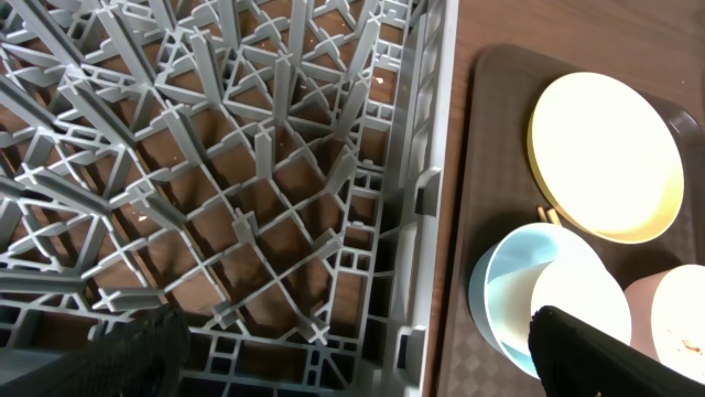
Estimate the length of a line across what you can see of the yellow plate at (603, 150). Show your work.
Physical size: about 17.9 cm
Edges: (542, 96), (670, 224)
Size in the image = sqrt((670 - 542)^2 + (224 - 96)^2) = 181 px
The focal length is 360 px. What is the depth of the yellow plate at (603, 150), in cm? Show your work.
Depth = focal length * physical size / size in the image = 360 * 17.9 / 181 = 35.6 cm
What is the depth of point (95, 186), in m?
0.264
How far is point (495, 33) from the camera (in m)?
0.399
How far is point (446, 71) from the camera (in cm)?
24.5
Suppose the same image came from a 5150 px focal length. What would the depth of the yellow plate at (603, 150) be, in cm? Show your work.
Depth = focal length * physical size / size in the image = 5150 * 17.9 / 181 = 509.3 cm
